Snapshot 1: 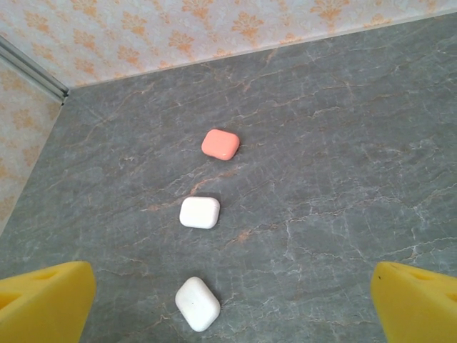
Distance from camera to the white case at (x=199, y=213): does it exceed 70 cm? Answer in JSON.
{"answer": false}

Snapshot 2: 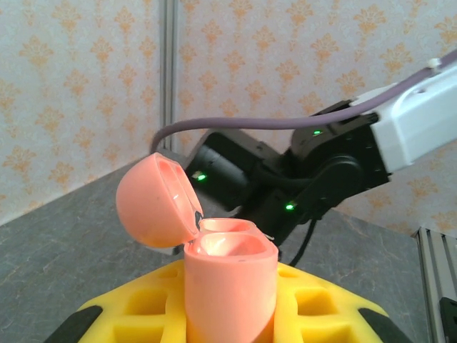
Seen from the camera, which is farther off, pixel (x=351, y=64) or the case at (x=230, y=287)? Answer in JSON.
{"answer": "pixel (x=351, y=64)"}

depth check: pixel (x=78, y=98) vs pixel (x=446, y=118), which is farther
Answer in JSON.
{"answer": "pixel (x=78, y=98)"}

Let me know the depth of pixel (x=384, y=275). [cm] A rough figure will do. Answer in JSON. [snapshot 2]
{"answer_cm": 50}

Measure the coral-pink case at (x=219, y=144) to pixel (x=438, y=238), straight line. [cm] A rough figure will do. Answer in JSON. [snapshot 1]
{"answer_cm": 29}

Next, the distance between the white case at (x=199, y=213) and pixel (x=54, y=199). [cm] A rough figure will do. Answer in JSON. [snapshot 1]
{"answer_cm": 36}

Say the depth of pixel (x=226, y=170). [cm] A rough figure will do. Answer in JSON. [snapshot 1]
{"answer_cm": 43}

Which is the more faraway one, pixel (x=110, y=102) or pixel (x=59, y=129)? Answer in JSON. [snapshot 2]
{"answer": "pixel (x=110, y=102)"}

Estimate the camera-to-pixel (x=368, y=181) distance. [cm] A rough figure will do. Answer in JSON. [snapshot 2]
{"answer_cm": 22}

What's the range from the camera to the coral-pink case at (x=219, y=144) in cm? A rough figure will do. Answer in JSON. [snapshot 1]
{"answer_cm": 43}

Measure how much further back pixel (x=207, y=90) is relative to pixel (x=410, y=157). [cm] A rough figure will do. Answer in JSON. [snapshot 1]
{"answer_cm": 19}

